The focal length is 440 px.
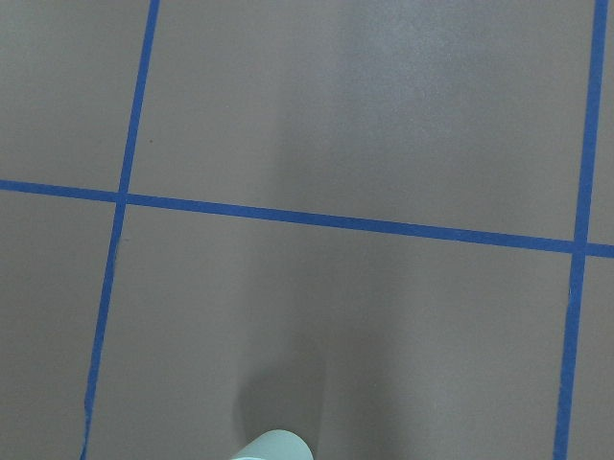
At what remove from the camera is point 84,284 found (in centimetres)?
42.5

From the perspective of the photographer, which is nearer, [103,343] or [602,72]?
[602,72]

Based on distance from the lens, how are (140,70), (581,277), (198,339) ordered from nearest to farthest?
(581,277), (198,339), (140,70)

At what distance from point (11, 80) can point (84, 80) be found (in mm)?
85

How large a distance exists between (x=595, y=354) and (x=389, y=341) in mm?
160

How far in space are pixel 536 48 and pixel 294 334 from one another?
321 millimetres

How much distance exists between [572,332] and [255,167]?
299mm

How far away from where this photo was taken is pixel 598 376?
0.35 meters

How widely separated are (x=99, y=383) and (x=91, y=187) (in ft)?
0.62

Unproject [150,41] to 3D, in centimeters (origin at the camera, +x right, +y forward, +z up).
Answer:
(-15.4, 43.5, 18.4)

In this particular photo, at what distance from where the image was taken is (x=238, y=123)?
1.353 feet

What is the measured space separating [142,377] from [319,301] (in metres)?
0.18

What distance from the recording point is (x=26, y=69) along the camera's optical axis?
455 mm

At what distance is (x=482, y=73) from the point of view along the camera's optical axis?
380 millimetres

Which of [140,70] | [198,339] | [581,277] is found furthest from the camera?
[140,70]

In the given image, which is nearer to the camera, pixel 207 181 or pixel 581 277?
pixel 581 277

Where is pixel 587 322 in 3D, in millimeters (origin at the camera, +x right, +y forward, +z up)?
(223, 351, -75)

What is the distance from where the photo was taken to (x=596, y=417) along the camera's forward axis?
34.5 centimetres

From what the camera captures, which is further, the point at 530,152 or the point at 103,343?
the point at 103,343

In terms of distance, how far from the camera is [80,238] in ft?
1.41

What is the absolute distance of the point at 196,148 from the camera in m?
0.42

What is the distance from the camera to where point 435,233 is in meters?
0.38

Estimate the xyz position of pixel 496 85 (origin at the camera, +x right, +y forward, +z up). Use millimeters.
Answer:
(161, 377, 122)
